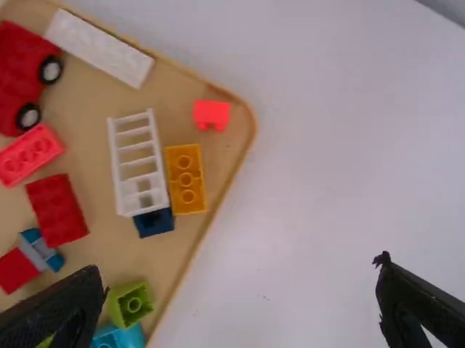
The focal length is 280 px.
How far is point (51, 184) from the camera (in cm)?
26.2
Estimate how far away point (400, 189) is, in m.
0.30
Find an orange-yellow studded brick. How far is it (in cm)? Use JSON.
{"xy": [187, 179], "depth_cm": 26.7}
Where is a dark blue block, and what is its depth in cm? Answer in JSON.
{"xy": [153, 224], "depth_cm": 25.7}
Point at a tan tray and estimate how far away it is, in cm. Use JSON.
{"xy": [94, 170], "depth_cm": 28.1}
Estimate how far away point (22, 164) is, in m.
0.27
